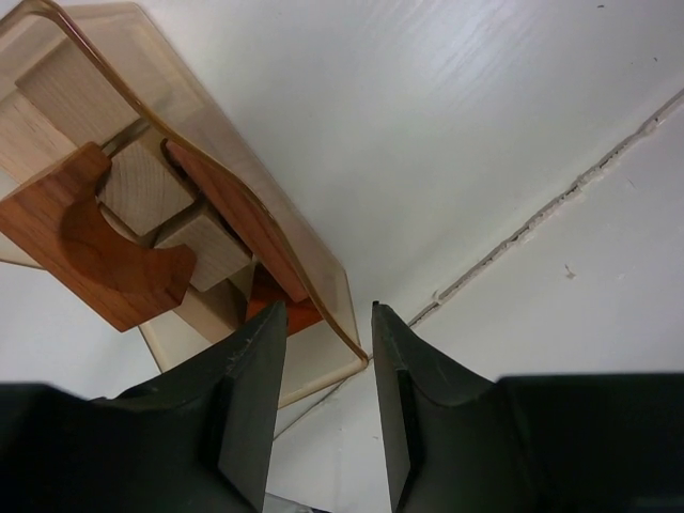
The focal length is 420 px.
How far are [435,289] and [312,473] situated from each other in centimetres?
19.7

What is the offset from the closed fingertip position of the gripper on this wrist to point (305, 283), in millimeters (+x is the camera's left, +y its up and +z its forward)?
(9, 8, 12)

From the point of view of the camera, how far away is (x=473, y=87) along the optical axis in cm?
17.8

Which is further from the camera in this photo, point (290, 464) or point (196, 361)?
point (290, 464)

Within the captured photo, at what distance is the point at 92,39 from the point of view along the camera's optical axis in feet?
0.342

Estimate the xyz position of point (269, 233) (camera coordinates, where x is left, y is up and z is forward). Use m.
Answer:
(0.032, 0.010, 0.176)

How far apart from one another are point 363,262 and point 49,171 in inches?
5.66

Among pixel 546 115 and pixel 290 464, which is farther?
pixel 290 464

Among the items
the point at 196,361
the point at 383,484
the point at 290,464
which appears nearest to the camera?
the point at 196,361

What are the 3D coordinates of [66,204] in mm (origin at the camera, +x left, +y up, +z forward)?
(87, 16, 129)

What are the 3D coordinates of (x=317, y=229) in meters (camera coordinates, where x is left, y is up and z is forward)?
(0.014, 0.014, 0.212)

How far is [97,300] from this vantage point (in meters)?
0.150

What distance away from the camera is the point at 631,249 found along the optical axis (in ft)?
0.753

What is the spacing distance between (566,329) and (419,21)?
202 mm

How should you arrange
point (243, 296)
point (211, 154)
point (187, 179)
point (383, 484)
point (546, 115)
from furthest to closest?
1. point (383, 484)
2. point (243, 296)
3. point (546, 115)
4. point (187, 179)
5. point (211, 154)

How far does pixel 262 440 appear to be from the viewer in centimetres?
10.3

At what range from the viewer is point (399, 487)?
0.072 m

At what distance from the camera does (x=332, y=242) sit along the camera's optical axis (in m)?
0.217

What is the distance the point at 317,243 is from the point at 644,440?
0.595 ft

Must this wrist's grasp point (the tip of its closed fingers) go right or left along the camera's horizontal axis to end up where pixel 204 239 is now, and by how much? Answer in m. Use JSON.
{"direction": "left", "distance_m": 0.053}

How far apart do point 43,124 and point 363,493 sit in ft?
1.144

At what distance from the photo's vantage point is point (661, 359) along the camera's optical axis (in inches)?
11.27

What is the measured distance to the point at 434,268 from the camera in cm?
23.3

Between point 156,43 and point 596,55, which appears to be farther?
point 596,55

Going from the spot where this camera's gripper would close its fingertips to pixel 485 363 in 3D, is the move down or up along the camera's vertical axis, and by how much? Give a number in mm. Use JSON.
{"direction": "down", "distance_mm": 52}

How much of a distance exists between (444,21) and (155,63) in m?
0.108

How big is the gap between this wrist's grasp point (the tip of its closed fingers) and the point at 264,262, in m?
0.048
